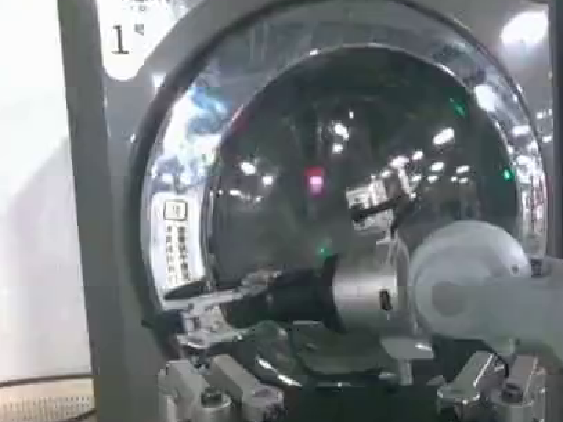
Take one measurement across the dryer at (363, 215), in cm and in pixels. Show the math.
Physical size ≈ 63.8 cm
Edges: (80, 227), (556, 207)
Apparent size = √((556 − 80)² + (227 − 207)²) = 476 px
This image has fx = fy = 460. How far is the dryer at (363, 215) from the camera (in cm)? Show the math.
Depth = focal length × physical size ÷ apparent size = 460 × 63.8 ÷ 476 = 61.7 cm
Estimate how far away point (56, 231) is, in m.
1.21
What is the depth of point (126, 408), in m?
0.52
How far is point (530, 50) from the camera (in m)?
0.64
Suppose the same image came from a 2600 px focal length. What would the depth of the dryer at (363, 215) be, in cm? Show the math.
Depth = focal length × physical size ÷ apparent size = 2600 × 63.8 ÷ 476 = 348.5 cm
